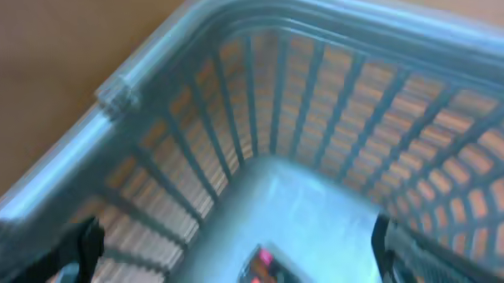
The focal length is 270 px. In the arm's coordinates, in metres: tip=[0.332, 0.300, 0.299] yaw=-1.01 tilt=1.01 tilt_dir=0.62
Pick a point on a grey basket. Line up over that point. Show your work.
Grey basket: pixel (331, 77)
Going straight down, the gripper lands at: (256, 280)
Error right in the picture ~ 0.079 m
Error up in the picture ~ 0.157 m
Picture right, in the arm's axes = (cos(yaw), sin(yaw)) = (cos(-1.01), sin(-1.01)) = (0.532, -0.847)
Picture up, in the arm's axes = (-sin(yaw), cos(yaw)) = (0.847, 0.532)
Move = error right * picture right + error up * picture up = 0.079 * (0.532, -0.847) + 0.157 * (0.847, 0.532) = (0.175, 0.017) m
Target = tip + move = (0.332, 0.300) + (0.175, 0.017) = (0.507, 0.317) m
Distance to move = sqrt(0.175**2 + 0.017**2) = 0.176 m
Lined up to begin with (within 0.02 m)? 0.176 >= 0.02, so no
